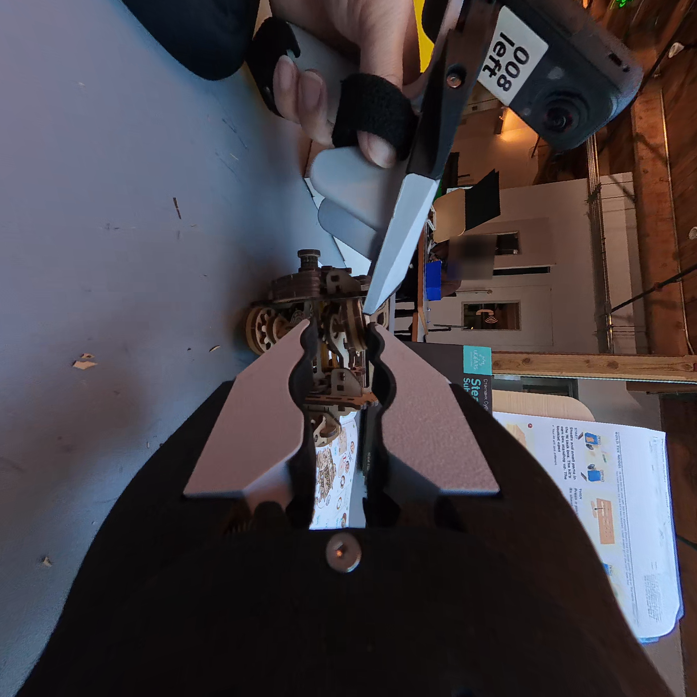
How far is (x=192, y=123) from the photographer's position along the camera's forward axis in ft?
0.440

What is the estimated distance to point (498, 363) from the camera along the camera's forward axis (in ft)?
8.542

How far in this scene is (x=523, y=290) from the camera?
14.614ft

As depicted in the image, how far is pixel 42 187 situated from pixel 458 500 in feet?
0.454

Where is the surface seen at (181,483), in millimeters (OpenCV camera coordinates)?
(-37, 30, 65)

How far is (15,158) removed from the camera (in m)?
0.079

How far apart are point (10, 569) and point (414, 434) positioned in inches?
4.52

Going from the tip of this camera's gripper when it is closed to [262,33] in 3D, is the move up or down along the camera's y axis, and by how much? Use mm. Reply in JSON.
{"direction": "up", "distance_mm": 150}

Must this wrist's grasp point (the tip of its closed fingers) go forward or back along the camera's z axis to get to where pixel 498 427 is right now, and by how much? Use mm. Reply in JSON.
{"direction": "back", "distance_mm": 75}

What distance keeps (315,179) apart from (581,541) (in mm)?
155

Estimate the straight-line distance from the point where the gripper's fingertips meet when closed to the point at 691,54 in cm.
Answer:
594.3

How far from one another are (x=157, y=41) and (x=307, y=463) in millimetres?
172

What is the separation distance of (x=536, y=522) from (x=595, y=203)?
5.802m

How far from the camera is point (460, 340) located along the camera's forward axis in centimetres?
461.0

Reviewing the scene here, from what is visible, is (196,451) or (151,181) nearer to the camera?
(196,451)

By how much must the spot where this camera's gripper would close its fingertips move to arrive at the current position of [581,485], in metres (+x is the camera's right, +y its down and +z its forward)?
(0.351, 0.218, 0.285)

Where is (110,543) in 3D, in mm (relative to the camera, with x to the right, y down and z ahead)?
(-45, 37, 55)

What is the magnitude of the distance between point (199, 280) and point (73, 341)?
58 millimetres

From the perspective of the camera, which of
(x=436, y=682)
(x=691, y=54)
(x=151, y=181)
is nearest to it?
(x=436, y=682)

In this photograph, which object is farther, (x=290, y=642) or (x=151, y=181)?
(x=151, y=181)

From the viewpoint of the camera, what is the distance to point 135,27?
0.109 m

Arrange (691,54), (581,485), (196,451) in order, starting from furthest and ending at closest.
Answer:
(691,54) > (581,485) > (196,451)

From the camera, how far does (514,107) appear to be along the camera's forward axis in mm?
177

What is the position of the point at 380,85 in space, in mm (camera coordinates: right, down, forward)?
(14, -112, 124)

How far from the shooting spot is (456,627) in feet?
0.138

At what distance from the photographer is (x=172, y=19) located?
0.111m

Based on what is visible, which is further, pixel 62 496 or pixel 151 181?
pixel 151 181
